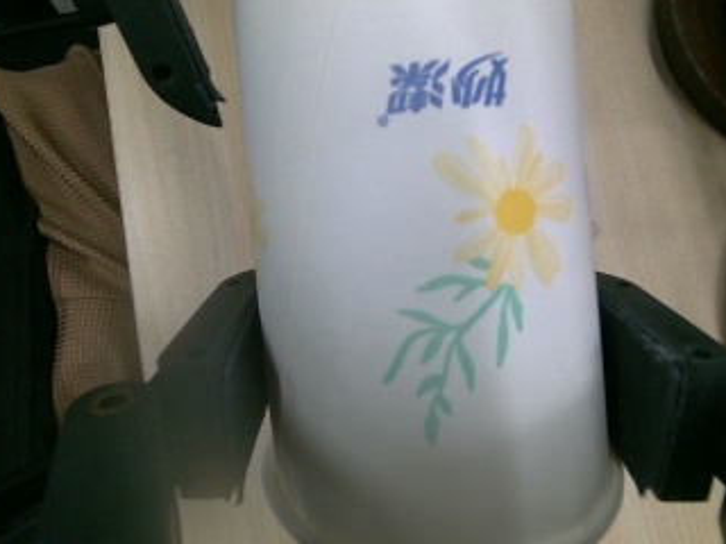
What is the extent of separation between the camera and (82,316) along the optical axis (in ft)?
0.784

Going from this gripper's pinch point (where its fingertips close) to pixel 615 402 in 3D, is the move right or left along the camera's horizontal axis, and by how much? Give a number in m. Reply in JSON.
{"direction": "right", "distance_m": 0.025}

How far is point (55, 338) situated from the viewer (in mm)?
236

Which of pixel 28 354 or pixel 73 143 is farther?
pixel 73 143

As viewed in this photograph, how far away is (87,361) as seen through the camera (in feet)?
0.766

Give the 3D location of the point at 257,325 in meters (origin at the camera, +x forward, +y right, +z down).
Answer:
(0.077, -0.016, 0.008)

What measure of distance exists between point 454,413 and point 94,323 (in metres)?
0.230

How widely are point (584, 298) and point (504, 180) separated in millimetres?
19

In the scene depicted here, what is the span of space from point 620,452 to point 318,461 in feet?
0.144

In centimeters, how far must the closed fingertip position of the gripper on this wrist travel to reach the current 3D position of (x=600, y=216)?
8.1

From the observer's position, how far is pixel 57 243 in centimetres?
24.6

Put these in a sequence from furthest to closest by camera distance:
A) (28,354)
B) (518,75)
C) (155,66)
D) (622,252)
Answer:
(28,354), (622,252), (155,66), (518,75)

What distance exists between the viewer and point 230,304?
0.078 meters

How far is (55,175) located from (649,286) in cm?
27.6

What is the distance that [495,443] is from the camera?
55mm

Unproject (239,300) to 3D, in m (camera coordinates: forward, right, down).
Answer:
(0.079, -0.020, 0.005)

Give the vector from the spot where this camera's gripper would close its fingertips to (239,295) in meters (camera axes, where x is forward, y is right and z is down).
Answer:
(-0.032, -0.032, -0.005)

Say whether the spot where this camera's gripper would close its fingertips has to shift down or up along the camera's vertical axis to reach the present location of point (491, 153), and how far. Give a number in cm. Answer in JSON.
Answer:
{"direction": "up", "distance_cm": 2.2}

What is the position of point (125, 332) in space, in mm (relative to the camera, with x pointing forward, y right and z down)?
(239, -114, 29)

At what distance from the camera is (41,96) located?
0.259 metres

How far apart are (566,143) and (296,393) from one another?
4.6cm

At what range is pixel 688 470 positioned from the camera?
2.44 inches

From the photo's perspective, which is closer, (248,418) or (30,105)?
(248,418)

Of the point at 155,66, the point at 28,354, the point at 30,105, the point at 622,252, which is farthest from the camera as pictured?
the point at 30,105

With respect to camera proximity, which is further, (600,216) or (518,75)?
(600,216)

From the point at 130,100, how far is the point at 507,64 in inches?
6.17

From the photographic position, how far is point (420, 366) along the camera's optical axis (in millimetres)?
55
